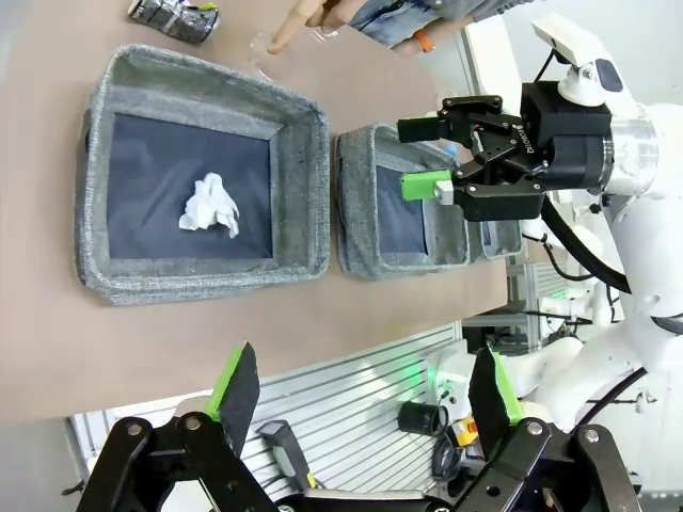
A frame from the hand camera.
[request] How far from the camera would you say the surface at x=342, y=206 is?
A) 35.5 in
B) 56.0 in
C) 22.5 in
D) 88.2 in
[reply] C)
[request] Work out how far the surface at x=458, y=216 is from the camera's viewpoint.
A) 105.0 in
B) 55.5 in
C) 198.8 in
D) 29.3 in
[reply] D)
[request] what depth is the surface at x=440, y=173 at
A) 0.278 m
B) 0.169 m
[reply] A)
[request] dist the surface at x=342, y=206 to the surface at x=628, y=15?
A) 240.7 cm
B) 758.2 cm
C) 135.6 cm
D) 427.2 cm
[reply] A)
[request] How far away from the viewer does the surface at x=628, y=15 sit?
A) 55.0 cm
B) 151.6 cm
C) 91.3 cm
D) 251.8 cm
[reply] B)
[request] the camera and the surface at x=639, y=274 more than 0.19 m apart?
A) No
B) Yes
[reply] B)
